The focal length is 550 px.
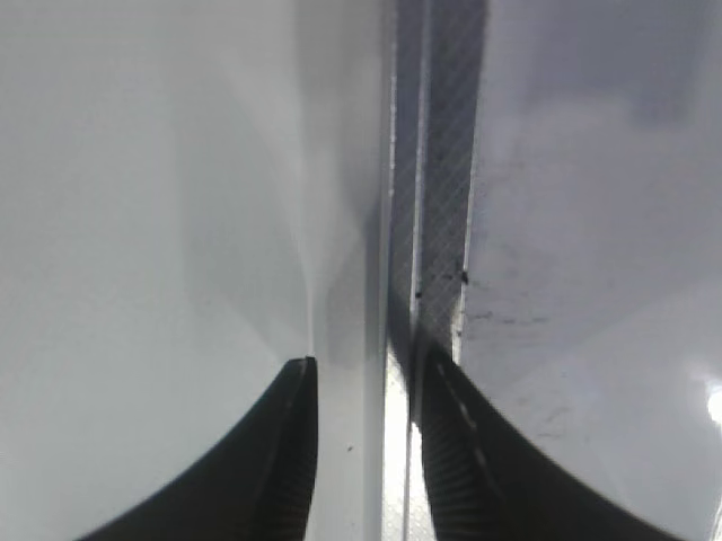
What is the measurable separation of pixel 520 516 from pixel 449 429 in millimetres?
28

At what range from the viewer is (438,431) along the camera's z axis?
0.101m

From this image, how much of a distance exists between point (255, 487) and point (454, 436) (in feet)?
0.112

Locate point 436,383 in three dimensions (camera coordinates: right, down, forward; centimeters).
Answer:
(1.4, 2.5, 10.5)

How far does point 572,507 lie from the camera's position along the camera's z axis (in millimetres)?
67

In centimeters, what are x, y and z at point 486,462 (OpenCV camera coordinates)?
(1.8, 3.0, 7.8)

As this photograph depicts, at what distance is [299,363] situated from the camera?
0.112 meters

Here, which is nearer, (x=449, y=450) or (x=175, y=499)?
(x=175, y=499)

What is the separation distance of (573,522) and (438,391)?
0.040 metres

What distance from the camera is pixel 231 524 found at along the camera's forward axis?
0.205 ft

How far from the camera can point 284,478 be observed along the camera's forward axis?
81 mm

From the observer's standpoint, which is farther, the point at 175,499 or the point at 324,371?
the point at 324,371

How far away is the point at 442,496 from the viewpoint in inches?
3.90

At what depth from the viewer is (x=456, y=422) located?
0.090m

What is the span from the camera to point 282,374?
0.347 ft

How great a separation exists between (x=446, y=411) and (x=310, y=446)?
0.087ft
